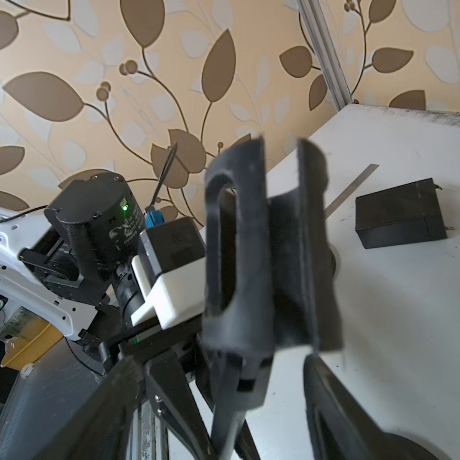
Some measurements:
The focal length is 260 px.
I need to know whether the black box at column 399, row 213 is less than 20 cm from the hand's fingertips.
no
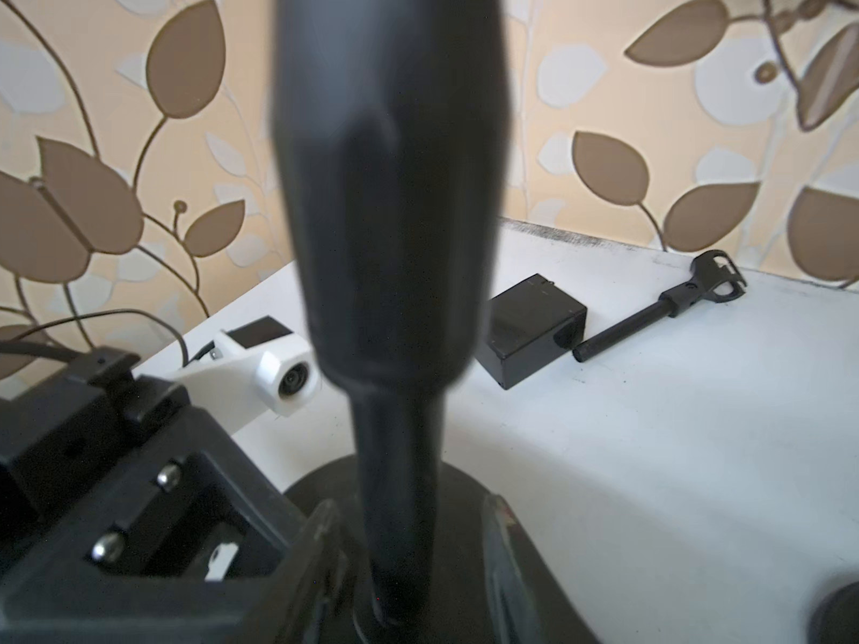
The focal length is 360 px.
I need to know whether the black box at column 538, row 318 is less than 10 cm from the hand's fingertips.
no
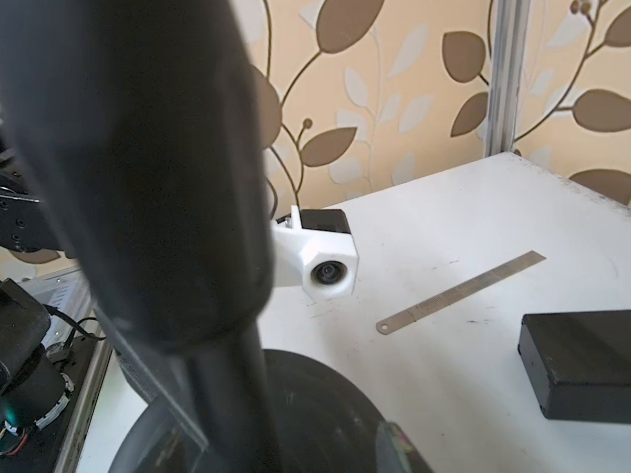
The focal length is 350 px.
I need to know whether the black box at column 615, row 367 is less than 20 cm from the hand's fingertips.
no
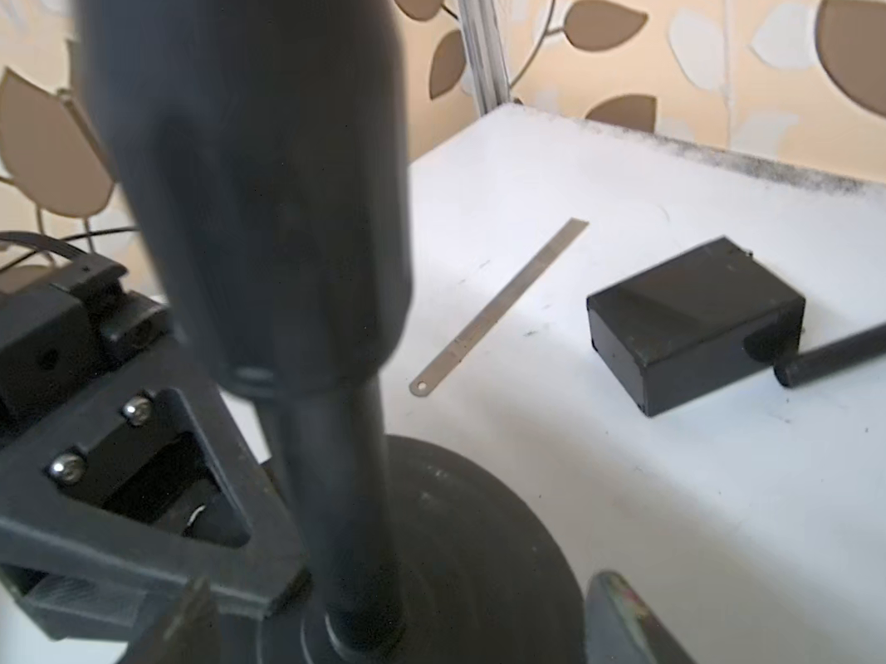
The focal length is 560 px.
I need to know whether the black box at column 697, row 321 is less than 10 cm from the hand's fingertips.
no
